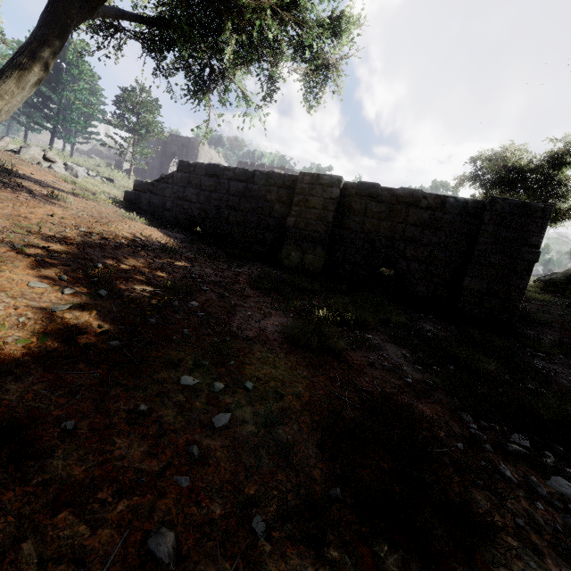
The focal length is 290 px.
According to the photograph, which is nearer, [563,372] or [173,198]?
[563,372]

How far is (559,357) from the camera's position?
5.68m

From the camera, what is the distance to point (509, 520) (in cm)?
185

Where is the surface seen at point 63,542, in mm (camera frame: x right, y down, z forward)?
(-849, 983, 1094)

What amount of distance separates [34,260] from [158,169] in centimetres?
3461

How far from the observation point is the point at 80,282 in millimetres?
3166

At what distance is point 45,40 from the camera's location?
4.12m

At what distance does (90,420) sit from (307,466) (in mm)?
1261

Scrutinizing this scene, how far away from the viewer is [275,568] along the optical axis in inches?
48.6

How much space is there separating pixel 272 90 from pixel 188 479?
8.96m

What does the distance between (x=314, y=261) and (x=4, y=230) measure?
6.54 meters

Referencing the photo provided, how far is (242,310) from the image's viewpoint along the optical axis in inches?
168

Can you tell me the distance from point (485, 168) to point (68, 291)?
24.5m

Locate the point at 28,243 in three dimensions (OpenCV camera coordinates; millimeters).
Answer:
(-3181, -526, 3541)

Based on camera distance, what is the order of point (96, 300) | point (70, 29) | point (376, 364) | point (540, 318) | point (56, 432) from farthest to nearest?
1. point (540, 318)
2. point (70, 29)
3. point (376, 364)
4. point (96, 300)
5. point (56, 432)

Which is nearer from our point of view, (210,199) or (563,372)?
(563,372)

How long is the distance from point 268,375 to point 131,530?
160cm

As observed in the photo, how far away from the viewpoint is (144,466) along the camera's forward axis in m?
1.48

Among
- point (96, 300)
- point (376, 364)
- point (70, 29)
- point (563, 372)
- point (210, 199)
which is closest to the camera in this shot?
point (96, 300)

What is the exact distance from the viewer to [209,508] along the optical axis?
1.39 meters

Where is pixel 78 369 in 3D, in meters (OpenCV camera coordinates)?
(-1.41, 0.58, 1.95)

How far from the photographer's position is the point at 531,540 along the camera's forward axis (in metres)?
1.75

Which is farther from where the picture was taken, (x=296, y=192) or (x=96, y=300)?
(x=296, y=192)
